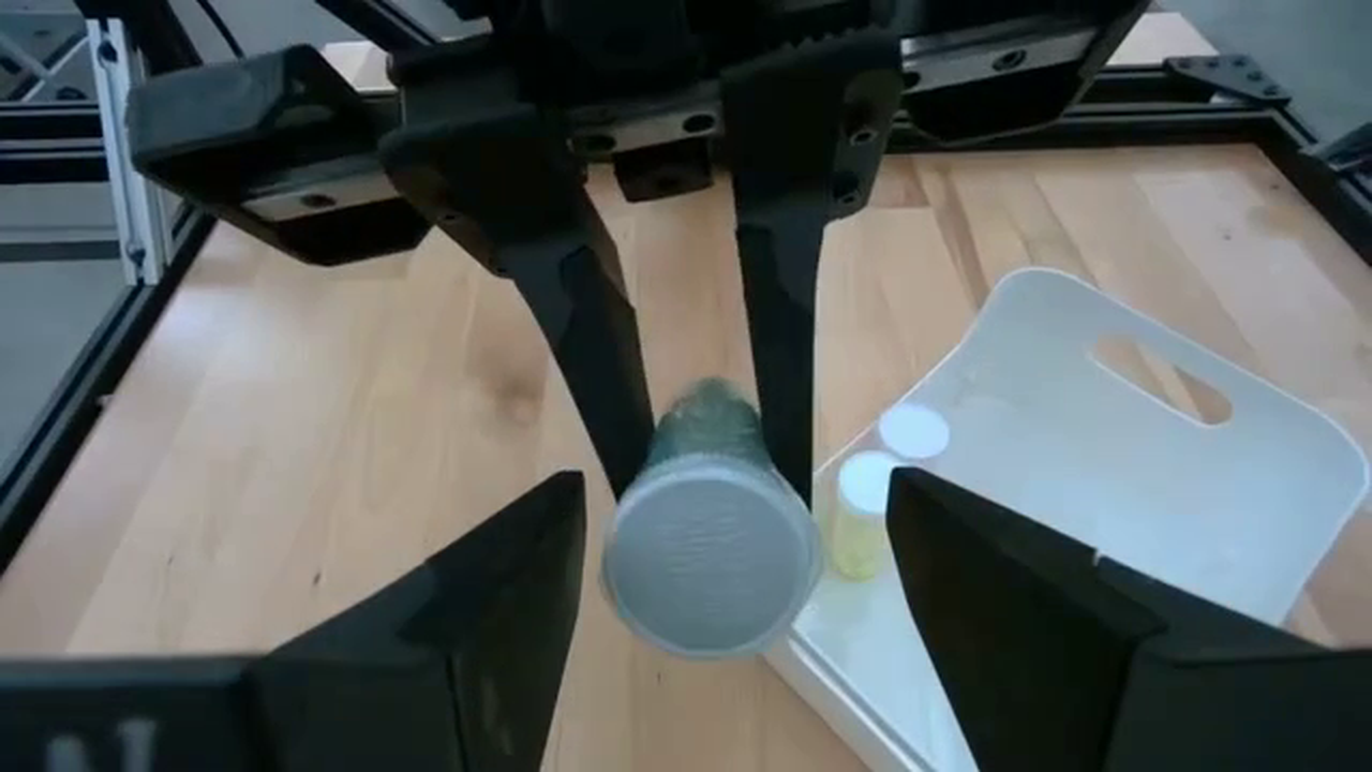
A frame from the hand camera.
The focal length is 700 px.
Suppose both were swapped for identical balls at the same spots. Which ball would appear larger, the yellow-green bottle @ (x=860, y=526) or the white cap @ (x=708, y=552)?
the white cap
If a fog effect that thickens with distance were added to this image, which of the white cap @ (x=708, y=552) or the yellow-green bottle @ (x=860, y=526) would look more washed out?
the yellow-green bottle
